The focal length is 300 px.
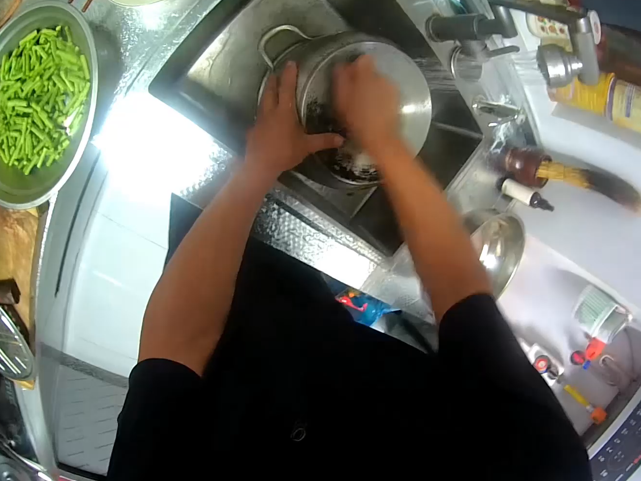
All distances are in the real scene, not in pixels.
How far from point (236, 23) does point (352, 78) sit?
0.953ft

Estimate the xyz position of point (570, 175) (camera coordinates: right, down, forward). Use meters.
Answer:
(0.585, -0.157, 0.508)

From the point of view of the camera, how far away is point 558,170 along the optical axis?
52.5cm

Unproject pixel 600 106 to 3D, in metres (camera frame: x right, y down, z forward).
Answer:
(0.533, -0.269, 0.338)

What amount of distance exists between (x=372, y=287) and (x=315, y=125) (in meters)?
0.373

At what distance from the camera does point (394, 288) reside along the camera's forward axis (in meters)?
0.680

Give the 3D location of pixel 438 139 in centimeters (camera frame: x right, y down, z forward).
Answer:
(37.9, -33.4, 87.8)

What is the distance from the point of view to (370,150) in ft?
1.274

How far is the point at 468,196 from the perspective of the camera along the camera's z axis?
2.119 feet

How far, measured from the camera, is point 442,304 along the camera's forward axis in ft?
1.086

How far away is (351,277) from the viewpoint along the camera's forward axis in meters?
0.600

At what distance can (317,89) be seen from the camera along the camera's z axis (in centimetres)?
38.9

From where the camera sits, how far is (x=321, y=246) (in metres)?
0.535

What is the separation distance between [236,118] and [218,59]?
128 mm

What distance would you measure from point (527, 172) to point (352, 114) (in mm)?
495

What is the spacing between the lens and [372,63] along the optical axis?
13.86 inches
